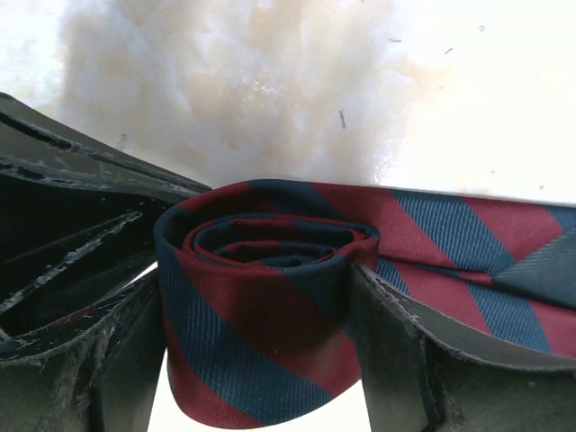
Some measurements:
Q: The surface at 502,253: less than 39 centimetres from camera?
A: Yes
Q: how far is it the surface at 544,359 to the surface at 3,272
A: 123 millimetres
